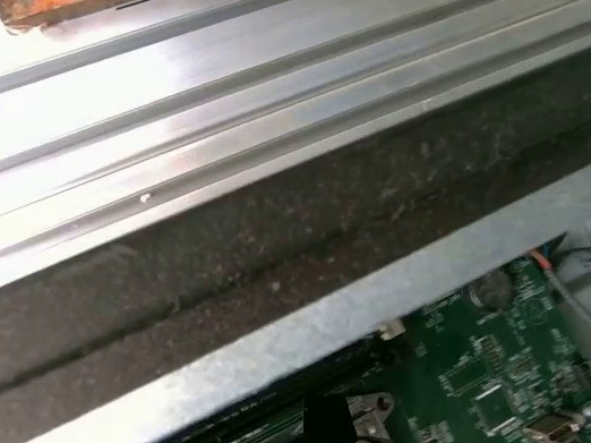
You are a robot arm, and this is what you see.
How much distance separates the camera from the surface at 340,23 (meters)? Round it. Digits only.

0.24

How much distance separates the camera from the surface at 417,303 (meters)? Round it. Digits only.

0.05

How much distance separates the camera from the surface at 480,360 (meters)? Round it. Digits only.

0.20

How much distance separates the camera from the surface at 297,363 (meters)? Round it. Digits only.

0.04

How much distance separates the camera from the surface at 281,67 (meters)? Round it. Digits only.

0.23

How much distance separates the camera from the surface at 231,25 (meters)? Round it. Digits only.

0.23

